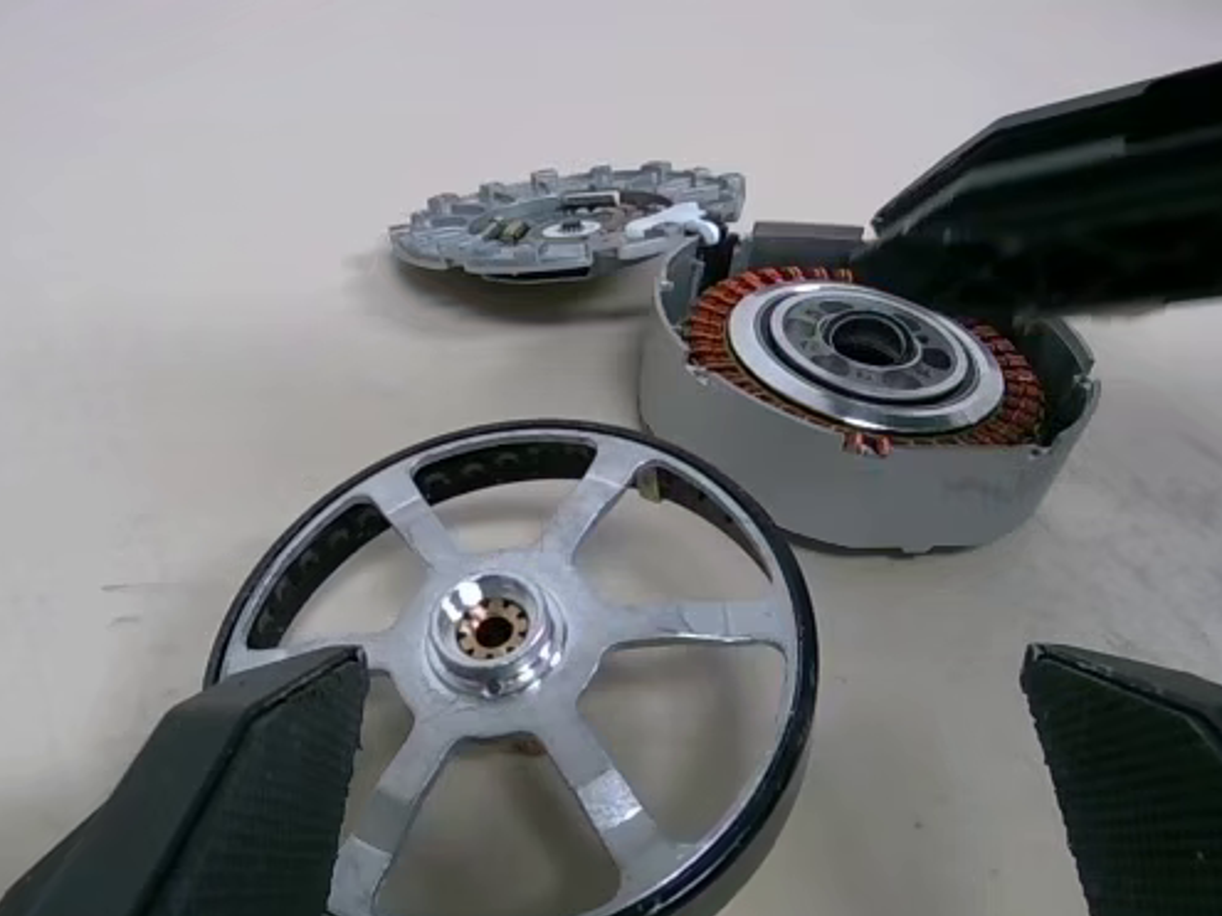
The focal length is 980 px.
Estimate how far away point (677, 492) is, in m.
0.148
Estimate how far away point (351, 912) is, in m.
0.107
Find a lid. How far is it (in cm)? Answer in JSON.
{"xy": [576, 245], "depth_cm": 21.5}
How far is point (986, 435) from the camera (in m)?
0.182
